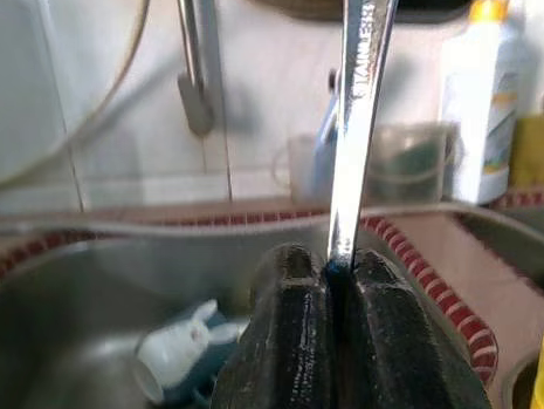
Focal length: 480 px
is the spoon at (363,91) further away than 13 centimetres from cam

no

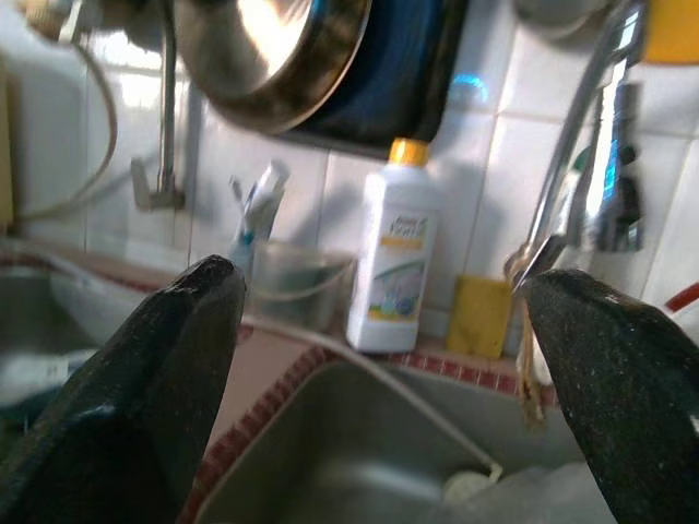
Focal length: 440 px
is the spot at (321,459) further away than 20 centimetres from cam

yes

